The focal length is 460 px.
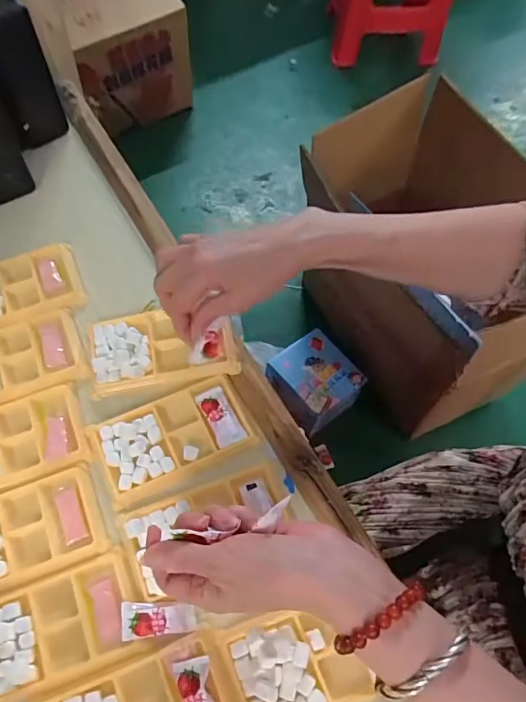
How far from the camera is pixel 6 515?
337mm

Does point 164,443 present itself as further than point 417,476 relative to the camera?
No

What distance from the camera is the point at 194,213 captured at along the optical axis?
4.503 ft

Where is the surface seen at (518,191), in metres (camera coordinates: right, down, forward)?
(0.550, -0.333, 1.137)

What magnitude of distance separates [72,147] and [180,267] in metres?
0.304

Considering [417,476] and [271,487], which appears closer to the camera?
[271,487]

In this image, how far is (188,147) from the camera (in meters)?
1.476

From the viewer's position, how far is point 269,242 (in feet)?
1.185

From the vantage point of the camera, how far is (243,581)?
0.802 feet

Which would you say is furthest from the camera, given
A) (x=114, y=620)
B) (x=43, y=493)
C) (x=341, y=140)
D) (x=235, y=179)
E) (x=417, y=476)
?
(x=235, y=179)

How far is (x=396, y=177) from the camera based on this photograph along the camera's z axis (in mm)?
1098

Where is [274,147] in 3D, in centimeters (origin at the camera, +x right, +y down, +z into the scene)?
(2.0, -60.6, 152.2)

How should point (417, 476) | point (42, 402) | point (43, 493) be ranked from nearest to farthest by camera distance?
point (43, 493) < point (42, 402) < point (417, 476)

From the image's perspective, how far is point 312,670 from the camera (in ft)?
0.982

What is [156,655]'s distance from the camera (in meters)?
0.297

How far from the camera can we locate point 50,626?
30.3 centimetres

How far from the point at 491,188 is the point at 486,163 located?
0.199 ft

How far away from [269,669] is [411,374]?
681 mm

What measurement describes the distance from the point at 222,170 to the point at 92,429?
1.220 m

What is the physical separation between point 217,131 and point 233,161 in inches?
4.62

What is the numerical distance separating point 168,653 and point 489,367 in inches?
27.71

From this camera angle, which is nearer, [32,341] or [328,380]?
[32,341]

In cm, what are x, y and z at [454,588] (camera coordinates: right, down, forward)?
(15.4, 19.6, 36.8)
